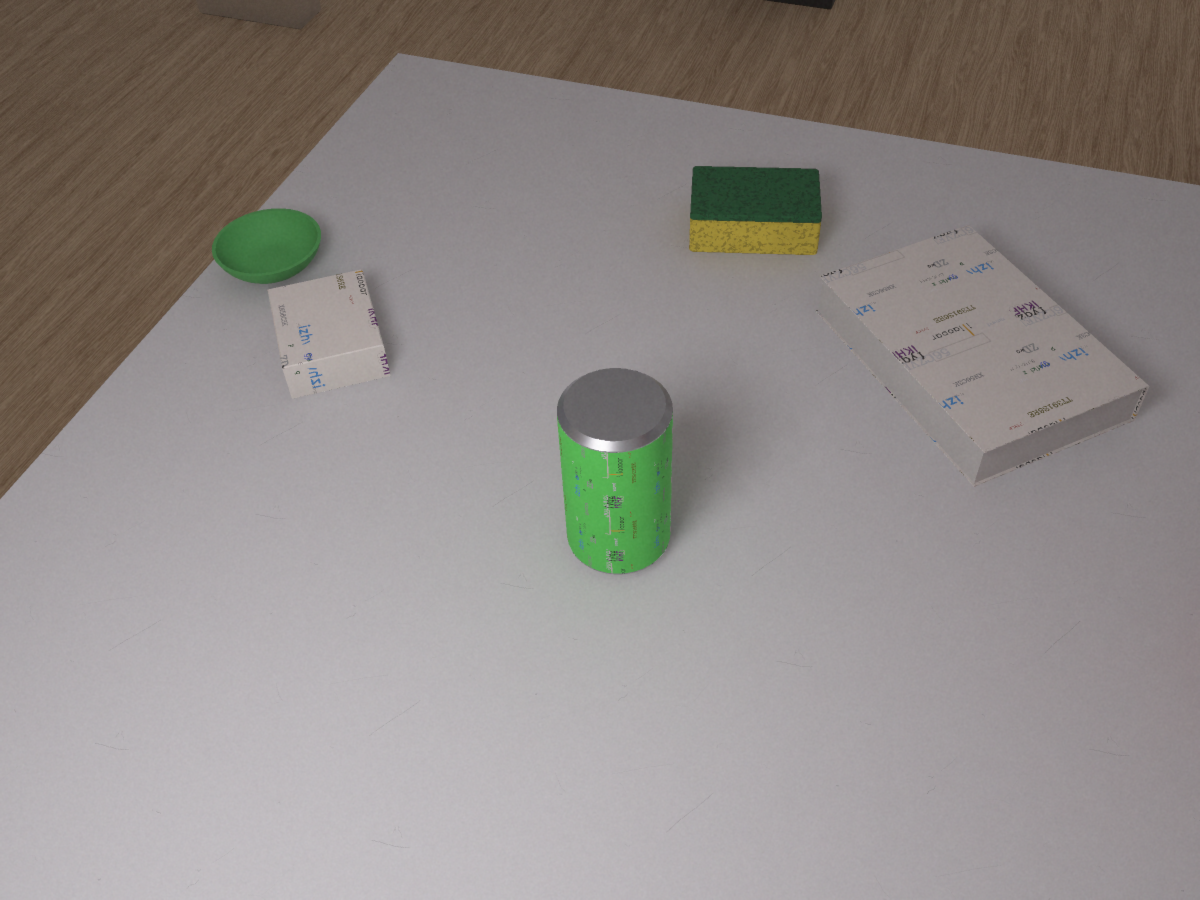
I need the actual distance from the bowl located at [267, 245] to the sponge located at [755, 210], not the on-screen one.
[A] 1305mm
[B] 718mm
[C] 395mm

[C]

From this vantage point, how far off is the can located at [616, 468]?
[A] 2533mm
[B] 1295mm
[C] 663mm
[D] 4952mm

[C]

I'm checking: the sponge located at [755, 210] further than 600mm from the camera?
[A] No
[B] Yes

[B]

